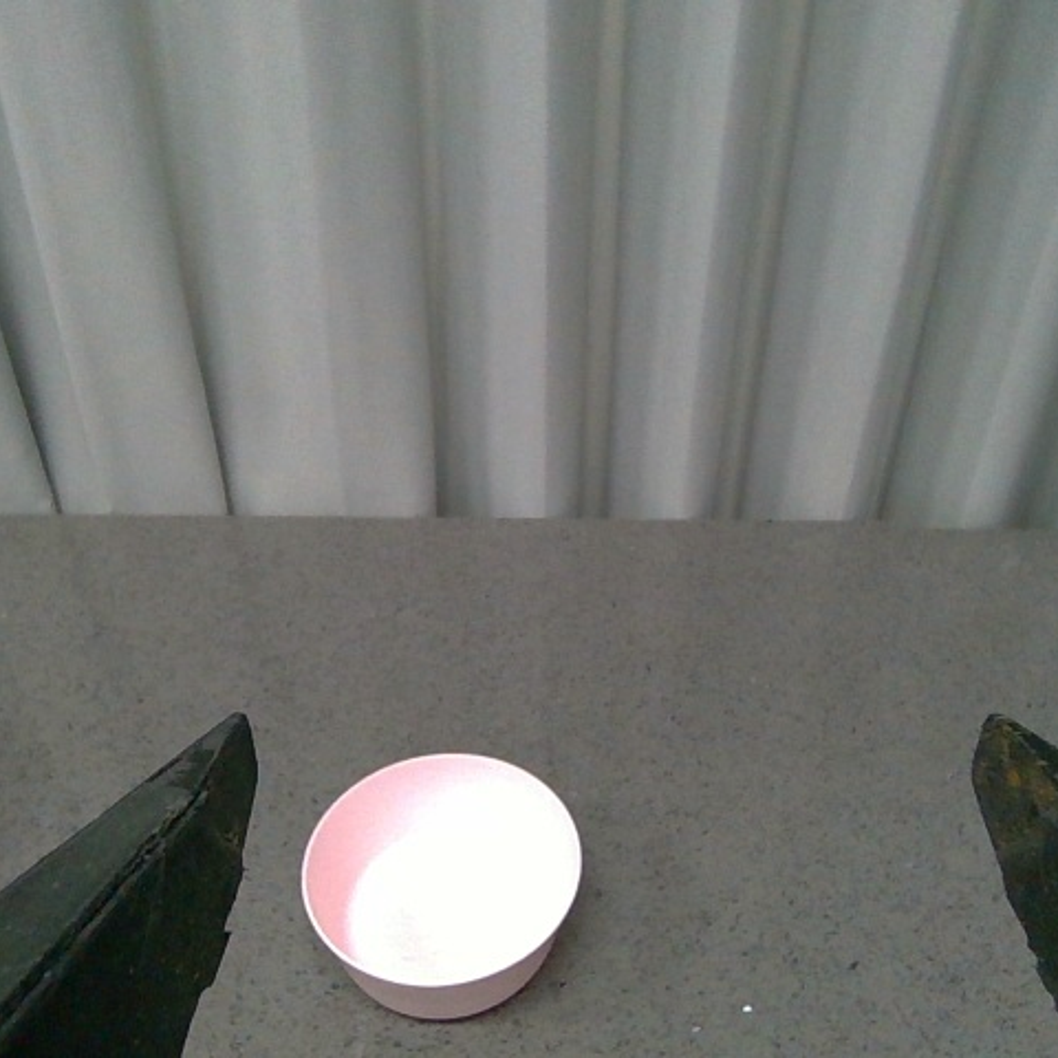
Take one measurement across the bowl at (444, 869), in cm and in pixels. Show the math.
Real span ≈ 12.1 cm
Opposite edges: (377, 999), (496, 760)
Span in the image = √((496 - 377)² + (999 - 760)²) = 267 px
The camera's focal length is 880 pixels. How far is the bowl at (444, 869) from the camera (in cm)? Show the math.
Distance from the camera = focal length · real span / span in the image = 880 · 12.1 / 267 = 39.9 cm
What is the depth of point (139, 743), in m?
0.510
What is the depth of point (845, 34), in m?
0.585
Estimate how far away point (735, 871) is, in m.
0.434
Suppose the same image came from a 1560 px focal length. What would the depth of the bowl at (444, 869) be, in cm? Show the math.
Distance from the camera = focal length · real span / span in the image = 1560 · 12.1 / 267 = 70.7 cm
